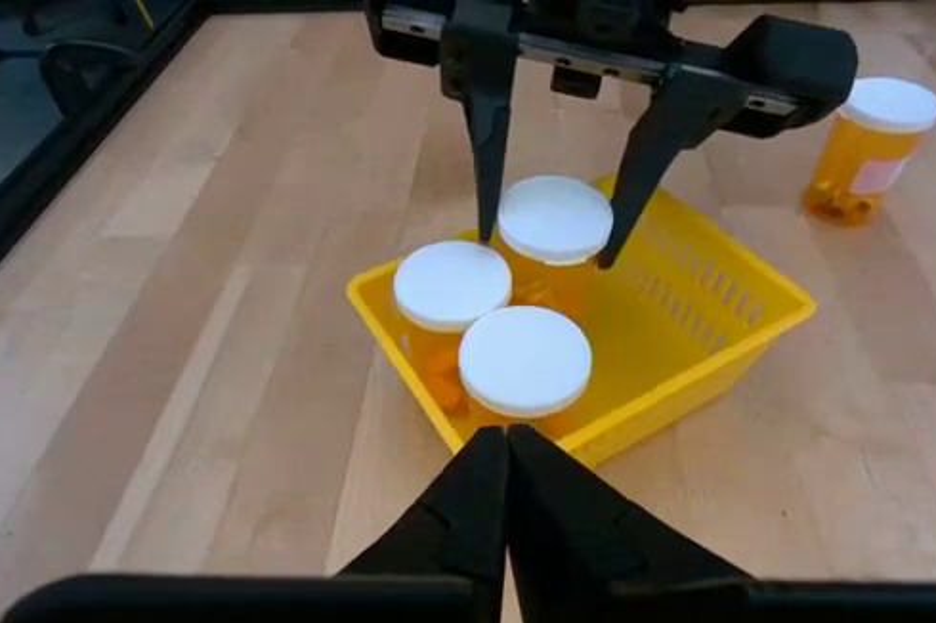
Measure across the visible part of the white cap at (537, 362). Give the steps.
True span ≈ 4.3 cm
Edge pixels: (459, 362), (591, 362)
Span in the image = 591 - 459 = 132 px
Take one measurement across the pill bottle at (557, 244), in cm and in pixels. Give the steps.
True span ≈ 3.8 cm
Edge pixels: (497, 228), (594, 255)
Span in the image = sqrt((594 - 497)^2 + (255 - 228)^2) = 101 px
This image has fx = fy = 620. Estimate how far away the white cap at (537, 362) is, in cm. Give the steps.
Depth = focal length * true span / span in the image = 620 * 4.3 / 132 = 20.2 cm
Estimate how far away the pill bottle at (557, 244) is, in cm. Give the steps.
Depth = focal length * true span / span in the image = 620 * 3.8 / 101 = 23.3 cm
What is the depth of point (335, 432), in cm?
26.9
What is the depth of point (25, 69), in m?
2.709
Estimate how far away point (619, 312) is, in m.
0.308
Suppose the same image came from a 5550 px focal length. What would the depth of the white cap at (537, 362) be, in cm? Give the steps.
Depth = focal length * true span / span in the image = 5550 * 4.3 / 132 = 180.8 cm
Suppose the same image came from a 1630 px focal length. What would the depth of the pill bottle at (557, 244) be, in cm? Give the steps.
Depth = focal length * true span / span in the image = 1630 * 3.8 / 101 = 61.3 cm
